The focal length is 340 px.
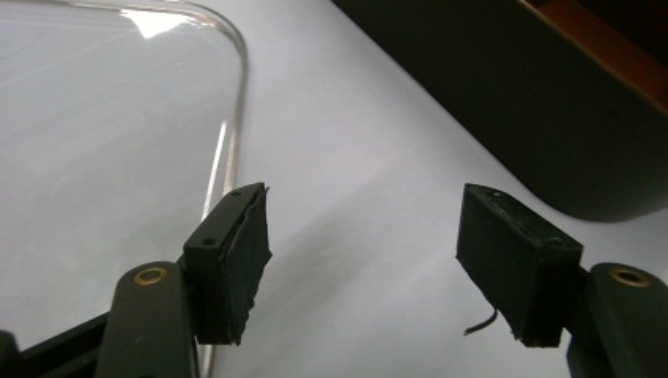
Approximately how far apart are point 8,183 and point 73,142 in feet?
0.095

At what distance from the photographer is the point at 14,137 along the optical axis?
15.2 centimetres

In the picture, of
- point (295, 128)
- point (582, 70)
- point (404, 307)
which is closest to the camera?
point (582, 70)

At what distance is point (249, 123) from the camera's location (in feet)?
0.544

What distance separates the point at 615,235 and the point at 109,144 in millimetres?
239

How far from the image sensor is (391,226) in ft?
0.501

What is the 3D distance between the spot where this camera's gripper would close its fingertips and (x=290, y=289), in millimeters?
49

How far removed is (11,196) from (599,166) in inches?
9.31

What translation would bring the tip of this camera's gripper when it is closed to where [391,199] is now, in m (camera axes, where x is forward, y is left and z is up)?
(0.044, -0.017, 0.003)

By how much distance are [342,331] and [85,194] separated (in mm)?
122

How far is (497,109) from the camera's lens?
152mm

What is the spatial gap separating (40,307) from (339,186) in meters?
0.125

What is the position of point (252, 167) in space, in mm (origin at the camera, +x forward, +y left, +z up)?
(157, 37, 10)

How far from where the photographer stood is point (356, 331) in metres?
0.134

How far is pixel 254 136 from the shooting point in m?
0.164

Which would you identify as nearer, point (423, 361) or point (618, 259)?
point (423, 361)

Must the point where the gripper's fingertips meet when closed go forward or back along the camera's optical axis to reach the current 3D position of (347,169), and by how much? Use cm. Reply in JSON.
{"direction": "forward", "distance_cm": 4.8}

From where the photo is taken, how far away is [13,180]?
14.5cm

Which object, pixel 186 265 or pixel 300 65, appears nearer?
pixel 186 265

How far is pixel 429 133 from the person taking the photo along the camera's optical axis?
0.173 meters

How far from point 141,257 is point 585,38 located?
0.865ft

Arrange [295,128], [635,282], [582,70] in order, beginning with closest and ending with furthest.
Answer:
[635,282]
[582,70]
[295,128]

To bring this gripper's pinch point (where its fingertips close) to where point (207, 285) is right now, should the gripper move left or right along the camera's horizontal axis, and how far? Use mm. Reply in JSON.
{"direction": "left", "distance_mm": 35}

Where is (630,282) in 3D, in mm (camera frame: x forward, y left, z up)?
(61, -53, -17)

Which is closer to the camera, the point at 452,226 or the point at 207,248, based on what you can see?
the point at 207,248

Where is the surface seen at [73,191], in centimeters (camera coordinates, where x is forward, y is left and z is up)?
(14.5, 11.2, -0.1)

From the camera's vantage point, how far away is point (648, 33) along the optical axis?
0.195 m
